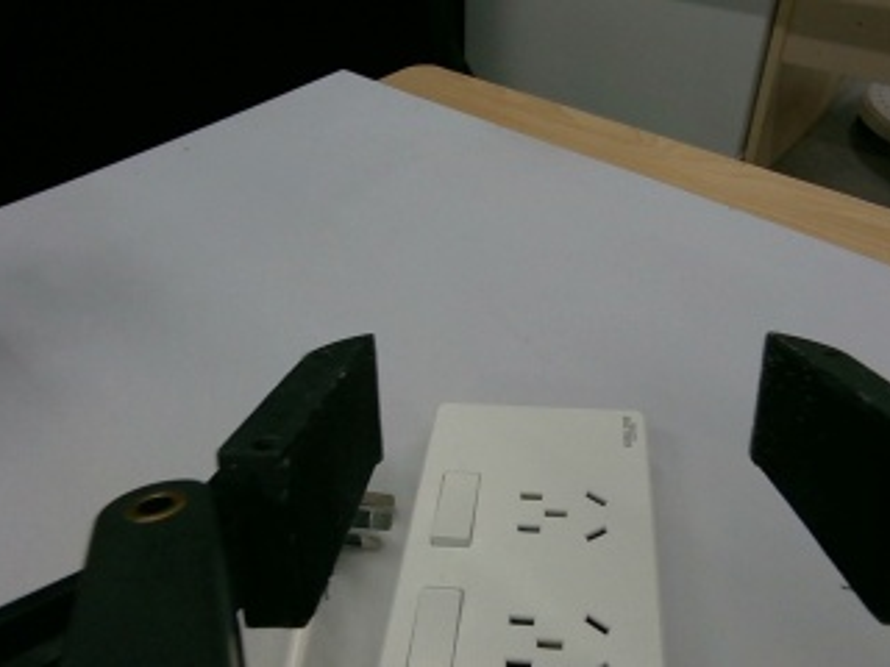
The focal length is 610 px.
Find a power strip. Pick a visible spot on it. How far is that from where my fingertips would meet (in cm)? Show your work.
Where the fingertips would meet: at (564, 368), depth ~ 11.2 cm
Power strip: at (527, 579), depth ~ 19.6 cm
Ahead = object depth - fingertip depth = 19.6 - 11.2 = 8.4 cm
Right of the fingertips ~ -0.5 cm
Down from the fingertips ~ 7.4 cm
Distance = sqrt(ahead**2 + right**2 + down**2) = sqrt(8.4**2 + (-0.5)**2 + 7.4**2) = 11.2 cm
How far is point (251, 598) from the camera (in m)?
0.071
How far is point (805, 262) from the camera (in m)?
0.346
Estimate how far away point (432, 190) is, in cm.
42.0
